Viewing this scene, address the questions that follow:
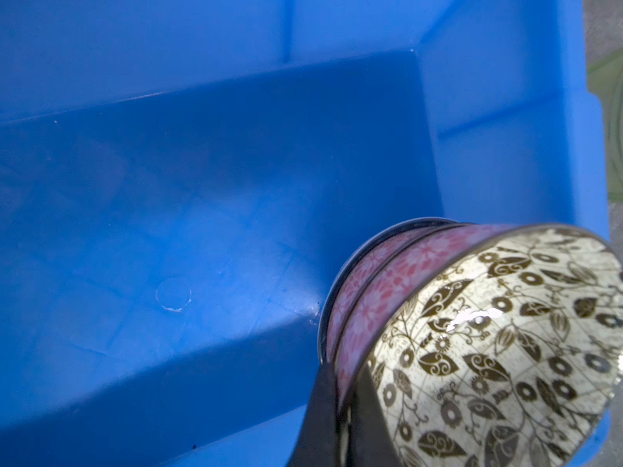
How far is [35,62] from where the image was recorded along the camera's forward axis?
12.2 cm

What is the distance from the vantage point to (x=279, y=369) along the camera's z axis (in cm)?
19.4

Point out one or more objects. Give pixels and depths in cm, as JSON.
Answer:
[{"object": "leaf-patterned bowl", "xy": [505, 343], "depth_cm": 12.4}]

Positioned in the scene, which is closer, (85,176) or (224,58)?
(224,58)

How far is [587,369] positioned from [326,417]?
0.119 meters

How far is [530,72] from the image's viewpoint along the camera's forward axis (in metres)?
0.104

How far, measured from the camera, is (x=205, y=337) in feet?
0.608

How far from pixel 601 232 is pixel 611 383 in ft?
0.195

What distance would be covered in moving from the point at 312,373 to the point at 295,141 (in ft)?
0.510

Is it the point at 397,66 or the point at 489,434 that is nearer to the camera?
the point at 489,434

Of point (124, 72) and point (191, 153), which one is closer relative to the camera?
point (124, 72)

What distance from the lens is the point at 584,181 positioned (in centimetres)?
10.0

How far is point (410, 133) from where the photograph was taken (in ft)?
0.591

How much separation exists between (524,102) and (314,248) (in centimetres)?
13.7

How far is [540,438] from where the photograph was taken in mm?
108

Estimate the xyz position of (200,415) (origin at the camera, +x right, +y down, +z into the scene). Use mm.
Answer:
(-75, 116, 192)

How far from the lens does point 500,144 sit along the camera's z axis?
127mm

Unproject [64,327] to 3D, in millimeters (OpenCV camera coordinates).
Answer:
(-146, 52, 175)
